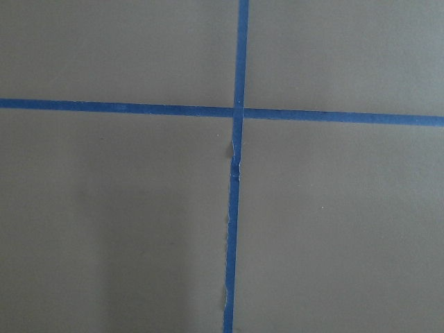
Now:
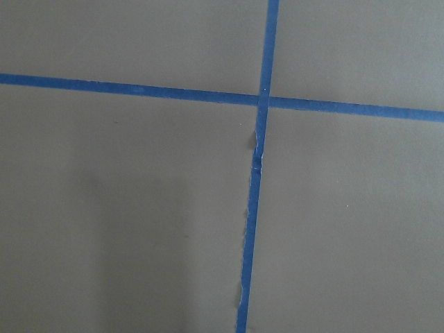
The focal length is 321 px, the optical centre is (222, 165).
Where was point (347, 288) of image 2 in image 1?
[327, 286]
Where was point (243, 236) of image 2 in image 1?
[226, 241]
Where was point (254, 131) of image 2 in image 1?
[231, 141]
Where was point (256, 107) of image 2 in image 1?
[231, 118]
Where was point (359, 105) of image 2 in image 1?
[328, 113]
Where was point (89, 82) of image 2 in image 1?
[75, 102]
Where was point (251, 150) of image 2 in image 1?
[229, 159]
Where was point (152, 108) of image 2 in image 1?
[135, 124]
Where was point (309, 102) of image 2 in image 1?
[281, 112]
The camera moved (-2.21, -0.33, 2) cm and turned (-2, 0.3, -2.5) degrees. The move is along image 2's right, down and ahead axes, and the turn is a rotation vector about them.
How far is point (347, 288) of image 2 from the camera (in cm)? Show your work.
In image 1: (327, 286)
Lens distortion: small
Without the rotation = (327, 286) rotated by (2, -0.3, 2.5) degrees = (319, 278)
Parallax in x = 319 − 347 = -28 px
Pixels from centre = 319 − 222 = 97 px
Depth = (focal length × move right − pixels from centre × move ahead) ÷ parallax = (321 × (-2.21) − 97 × 2) ÷ (-28) = (-709.41 − 194) ÷ (-28) = -903.41 ÷ (-28) = 32.3 cm
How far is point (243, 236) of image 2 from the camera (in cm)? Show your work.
In image 1: (226, 241)
Lens distortion: small
Without the rotation = (226, 241) rotated by (2, -0.3, 2.5) degrees = (221, 229)
Parallax in x = 221 − 243 = -22 px
Pixels from centre = 221 − 222 = -1 px
Depth = (focal length × move right − pixels from centre × move ahead) ÷ parallax = (321 × (-2.21) − (-1) × 2) ÷ (-22) = (-709.41 − (-2)) ÷ (-22) = -707.41 ÷ (-22) = 32.2 cm
